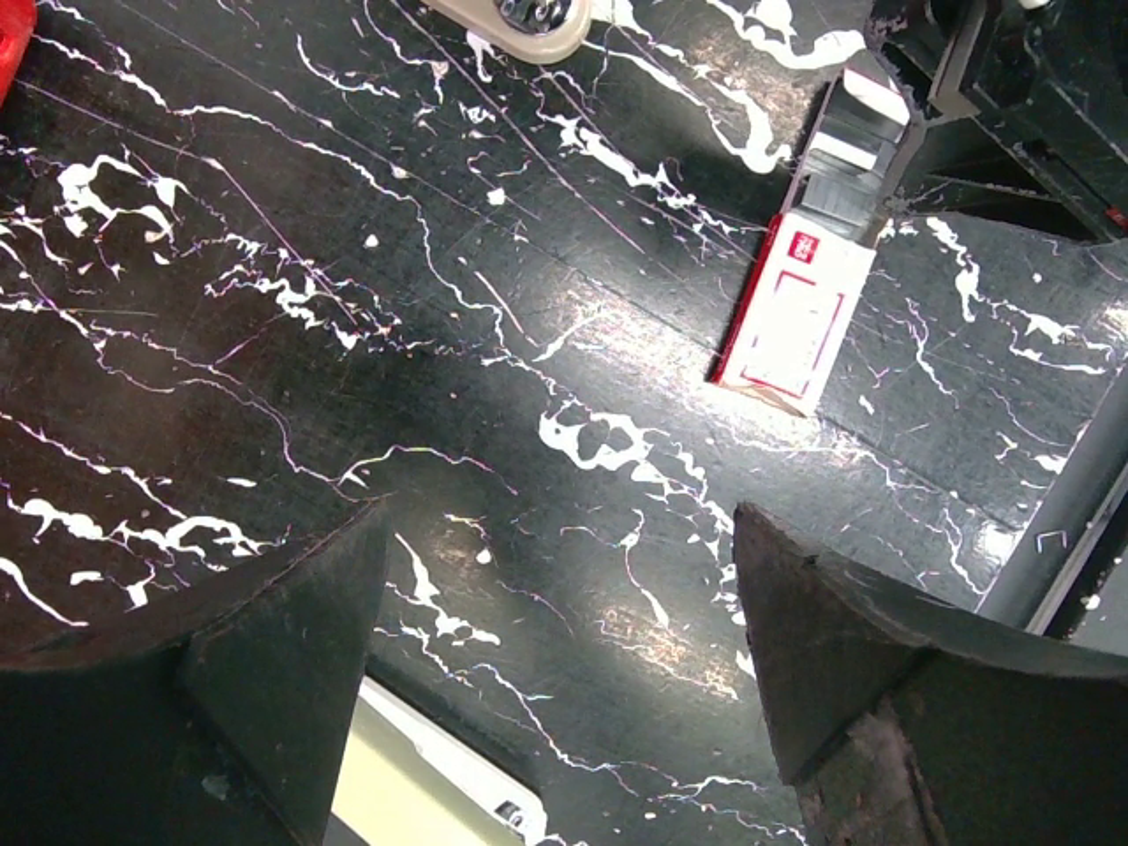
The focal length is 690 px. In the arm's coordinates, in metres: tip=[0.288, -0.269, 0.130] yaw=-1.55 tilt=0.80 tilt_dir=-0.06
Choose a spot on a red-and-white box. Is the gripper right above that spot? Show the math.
Red-and-white box: pixel (808, 274)
Going straight down, the gripper lands at: (536, 458)
Gap right in the picture: about 0.100 m
Gap up in the picture: about 0.071 m
Picture right, in the arm's axes = (cos(yaw), sin(yaw)) = (cos(-1.55), sin(-1.55)) = (0.021, -1.000)
Picture up, in the arm's axes = (-sin(yaw), cos(yaw)) = (1.000, 0.021)
Move = gap right * picture right + gap up * picture up = 0.100 * (0.021, -1.000) + 0.071 * (1.000, 0.021) = (0.073, -0.099) m
New position = tip + move = (0.288, -0.269) + (0.073, -0.099) = (0.361, -0.368) m
Length of the move = sqrt(0.073^2 + (-0.099)^2) = 0.123 m
Lined up (within 0.02 m)? 0.123 >= 0.02, so no
